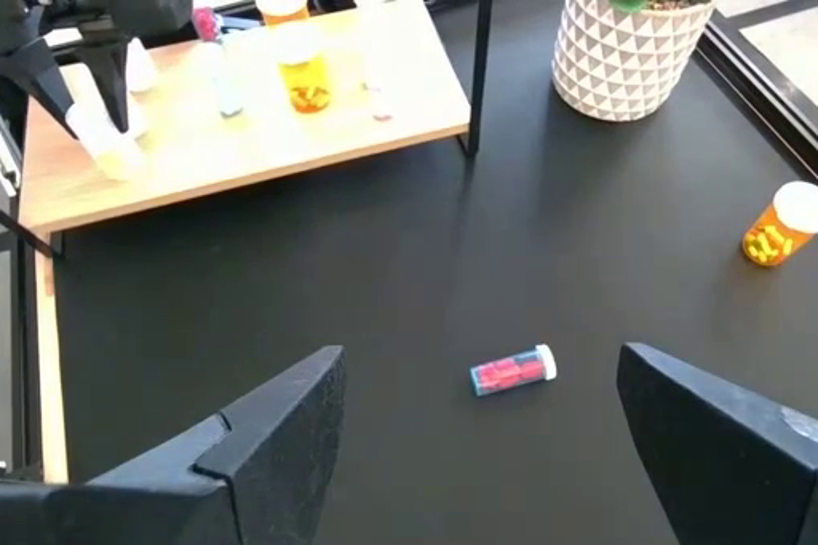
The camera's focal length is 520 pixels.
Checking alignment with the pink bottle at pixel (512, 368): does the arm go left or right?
right
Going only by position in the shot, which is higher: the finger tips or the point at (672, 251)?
the point at (672, 251)
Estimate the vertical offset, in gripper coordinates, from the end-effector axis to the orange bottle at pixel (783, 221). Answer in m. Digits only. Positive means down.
0.041
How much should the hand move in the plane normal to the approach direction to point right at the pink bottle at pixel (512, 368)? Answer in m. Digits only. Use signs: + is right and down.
(0.040, 0.143)
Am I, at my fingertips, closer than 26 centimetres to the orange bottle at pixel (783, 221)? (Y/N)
N
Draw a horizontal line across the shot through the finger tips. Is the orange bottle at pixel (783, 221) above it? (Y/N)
Y
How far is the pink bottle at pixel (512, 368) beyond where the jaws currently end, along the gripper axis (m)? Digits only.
0.254
